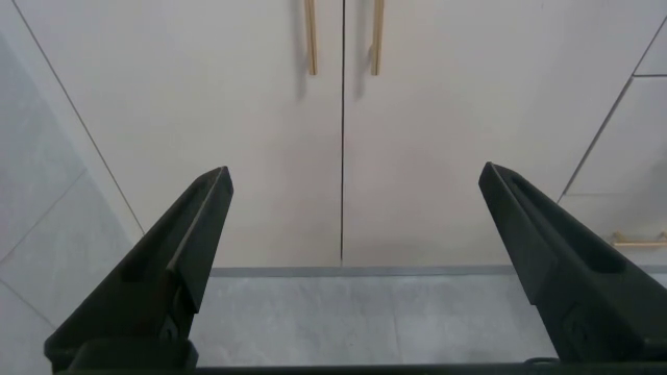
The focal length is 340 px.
In terms of distance to the camera, between point column 335, row 20 and point column 46, row 252 the larger belongs to point column 46, row 252.
Looking through the camera, the cabinet doors @ column 349, row 125 are about forty-nine centimetres away.
The camera's distance to point column 647, row 61 comes out to forty-four centimetres.
Along the camera's viewing axis, point column 478, row 138 is fifty-one centimetres out.
Point column 567, row 72 has a depth from the camera of forty-four centimetres.
The camera sees point column 616, row 18 at a depth of forty centimetres.
The distance between the lens and point column 463, row 64 is forty-four centimetres.
